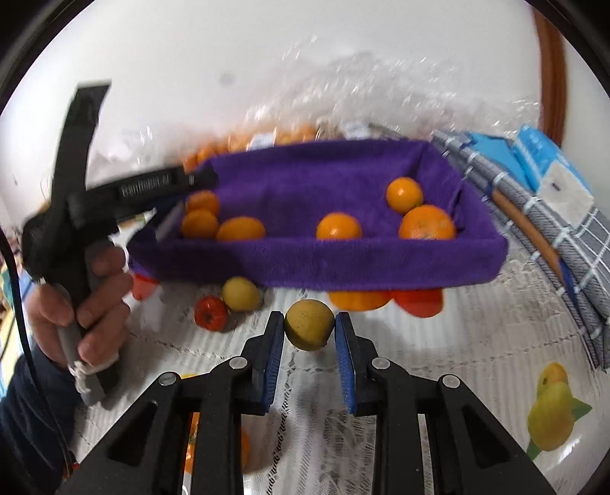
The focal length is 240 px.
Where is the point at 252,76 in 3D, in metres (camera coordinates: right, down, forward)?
(-0.114, -0.367, 0.355)

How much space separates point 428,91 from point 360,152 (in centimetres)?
22.5

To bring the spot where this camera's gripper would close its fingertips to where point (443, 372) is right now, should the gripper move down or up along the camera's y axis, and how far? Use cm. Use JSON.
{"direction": "down", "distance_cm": 2.9}

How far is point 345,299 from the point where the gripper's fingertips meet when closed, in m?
0.037

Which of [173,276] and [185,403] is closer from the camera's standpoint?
[185,403]

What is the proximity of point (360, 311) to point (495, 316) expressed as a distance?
0.330 ft

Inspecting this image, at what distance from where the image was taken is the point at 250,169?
0.307m

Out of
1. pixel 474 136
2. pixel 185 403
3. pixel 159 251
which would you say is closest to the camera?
pixel 185 403

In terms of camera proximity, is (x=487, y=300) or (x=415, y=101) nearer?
(x=487, y=300)

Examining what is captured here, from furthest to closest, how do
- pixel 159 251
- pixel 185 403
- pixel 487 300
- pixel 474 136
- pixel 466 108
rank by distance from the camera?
pixel 466 108 > pixel 474 136 > pixel 159 251 > pixel 487 300 > pixel 185 403

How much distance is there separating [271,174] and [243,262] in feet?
0.598

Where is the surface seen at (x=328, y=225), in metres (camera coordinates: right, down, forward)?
(0.013, -0.024, 0.165)

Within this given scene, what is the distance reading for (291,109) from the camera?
371 mm

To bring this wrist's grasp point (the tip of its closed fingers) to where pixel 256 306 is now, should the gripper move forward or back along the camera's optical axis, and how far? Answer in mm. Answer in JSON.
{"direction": "forward", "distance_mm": 28}

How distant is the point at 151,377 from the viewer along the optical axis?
125 millimetres

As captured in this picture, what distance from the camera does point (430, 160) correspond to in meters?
0.236

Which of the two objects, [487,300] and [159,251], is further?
[159,251]

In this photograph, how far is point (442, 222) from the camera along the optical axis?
142 millimetres

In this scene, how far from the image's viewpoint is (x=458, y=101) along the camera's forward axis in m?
0.302

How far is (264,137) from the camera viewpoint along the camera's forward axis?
36.1cm

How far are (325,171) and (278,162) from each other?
0.069m

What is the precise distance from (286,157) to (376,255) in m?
0.224

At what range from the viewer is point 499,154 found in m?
0.215

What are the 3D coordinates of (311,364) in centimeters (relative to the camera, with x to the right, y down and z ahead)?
(0.1, 6.1, 12.8)

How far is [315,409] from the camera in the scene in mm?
108

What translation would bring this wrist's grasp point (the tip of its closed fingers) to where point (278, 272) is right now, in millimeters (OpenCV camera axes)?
(-22, -28, 30)

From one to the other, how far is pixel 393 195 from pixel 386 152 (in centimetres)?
11.5
